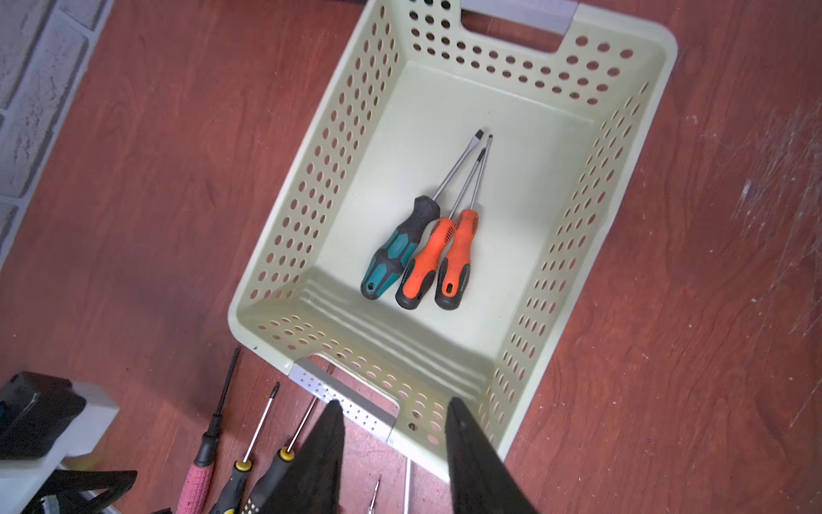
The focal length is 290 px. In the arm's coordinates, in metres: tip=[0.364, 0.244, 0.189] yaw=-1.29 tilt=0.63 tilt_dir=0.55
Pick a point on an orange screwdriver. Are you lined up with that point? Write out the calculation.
Orange screwdriver: pixel (421, 272)
Where the gripper would land if lowered straight down: (436, 343)
Error right in the image: about -0.012 m
Error up in the image: about 0.057 m
Image right, in the arm's axes = (cos(yaw), sin(yaw)) = (cos(-1.29), sin(-1.29)) = (0.277, -0.961)
Image up, in the arm's axes = (-sin(yaw), cos(yaw)) = (0.961, 0.277)
Move = error right * image right + error up * image up = -0.012 * (0.277, -0.961) + 0.057 * (0.961, 0.277) = (0.051, 0.027) m
New position = tip + move = (0.364, 0.244) + (0.051, 0.027) = (0.415, 0.271) m
Distance to move = sqrt(0.051^2 + 0.027^2) = 0.058 m
Lined up (within 0.02 m)? 0.058 >= 0.02, so no
